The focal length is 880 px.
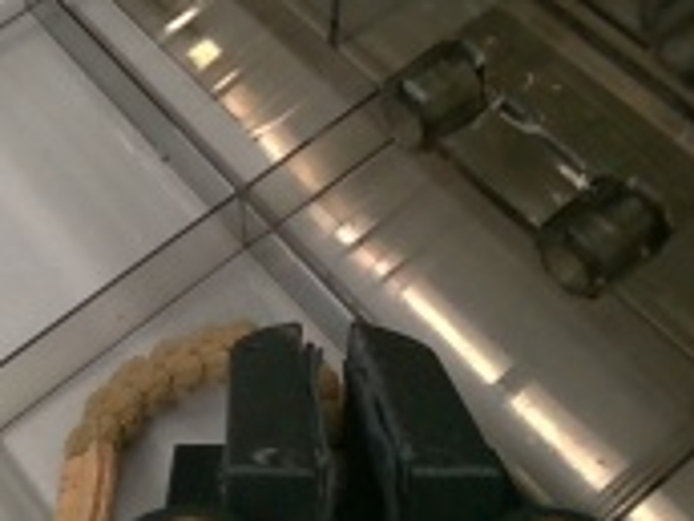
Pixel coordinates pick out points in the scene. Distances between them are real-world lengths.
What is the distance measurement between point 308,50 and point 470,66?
2.98 inches

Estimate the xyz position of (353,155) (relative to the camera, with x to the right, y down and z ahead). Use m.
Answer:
(0.001, -0.019, 0.164)

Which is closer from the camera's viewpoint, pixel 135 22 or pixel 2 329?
pixel 2 329

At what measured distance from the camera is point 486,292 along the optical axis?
0.500 ft

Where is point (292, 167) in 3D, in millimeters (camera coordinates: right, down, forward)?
(-10, -17, 163)

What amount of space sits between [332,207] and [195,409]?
0.05 metres

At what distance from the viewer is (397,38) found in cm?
11.6

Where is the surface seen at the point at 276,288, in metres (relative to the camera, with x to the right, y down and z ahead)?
(-0.013, 0.005, 0.153)

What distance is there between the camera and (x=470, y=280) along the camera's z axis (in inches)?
6.04

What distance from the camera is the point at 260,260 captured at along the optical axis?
155 millimetres

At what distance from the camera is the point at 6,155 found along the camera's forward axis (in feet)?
0.54

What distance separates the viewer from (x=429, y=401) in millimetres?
84

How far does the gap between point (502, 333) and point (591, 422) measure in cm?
2.0

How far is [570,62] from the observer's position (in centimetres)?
9.6

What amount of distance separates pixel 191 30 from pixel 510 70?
0.09 meters

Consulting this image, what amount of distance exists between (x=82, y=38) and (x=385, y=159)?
0.213 feet

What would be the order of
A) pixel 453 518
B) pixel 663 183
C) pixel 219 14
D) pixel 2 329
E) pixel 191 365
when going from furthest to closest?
pixel 219 14 > pixel 2 329 > pixel 191 365 > pixel 663 183 > pixel 453 518

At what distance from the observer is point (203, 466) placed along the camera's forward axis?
86mm

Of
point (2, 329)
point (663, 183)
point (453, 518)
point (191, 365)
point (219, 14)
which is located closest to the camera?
point (453, 518)

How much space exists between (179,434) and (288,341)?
3.6 cm

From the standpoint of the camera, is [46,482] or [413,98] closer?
[413,98]

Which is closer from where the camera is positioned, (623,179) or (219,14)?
(623,179)

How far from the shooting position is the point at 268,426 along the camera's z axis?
0.08m
